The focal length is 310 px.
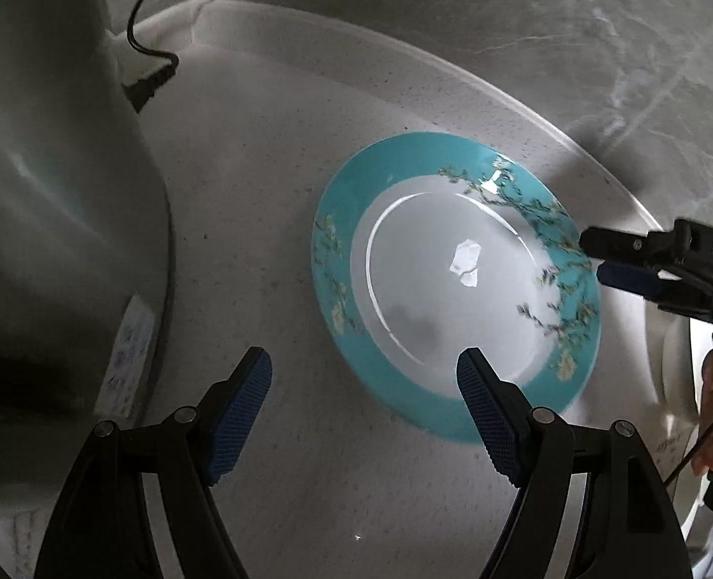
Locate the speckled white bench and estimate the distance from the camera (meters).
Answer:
(282,161), 0.201 meters

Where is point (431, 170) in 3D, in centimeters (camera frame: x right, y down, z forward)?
(5.8, -9.1, 21.9)

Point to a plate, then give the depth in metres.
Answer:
[456, 284], 0.195 metres

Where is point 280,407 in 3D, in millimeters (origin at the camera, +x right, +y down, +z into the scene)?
(-39, 62, 148)

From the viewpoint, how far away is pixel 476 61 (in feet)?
0.608

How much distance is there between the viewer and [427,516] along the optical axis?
0.457 ft

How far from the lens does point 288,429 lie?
0.145m

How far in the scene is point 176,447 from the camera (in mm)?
58

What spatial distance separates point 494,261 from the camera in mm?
209

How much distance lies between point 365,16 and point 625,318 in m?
0.384

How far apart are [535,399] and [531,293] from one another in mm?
82

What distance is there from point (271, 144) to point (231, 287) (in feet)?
0.375

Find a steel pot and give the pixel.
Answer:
(56, 232)

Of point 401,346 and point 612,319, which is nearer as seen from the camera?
point 401,346

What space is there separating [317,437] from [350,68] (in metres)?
0.290

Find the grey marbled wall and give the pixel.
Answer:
[522, 17]

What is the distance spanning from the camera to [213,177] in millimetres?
186

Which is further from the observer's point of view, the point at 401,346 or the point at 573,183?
the point at 573,183

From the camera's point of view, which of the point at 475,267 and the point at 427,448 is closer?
the point at 427,448

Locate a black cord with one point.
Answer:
(144, 51)

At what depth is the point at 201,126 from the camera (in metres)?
0.200

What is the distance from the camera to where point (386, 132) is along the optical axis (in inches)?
9.15
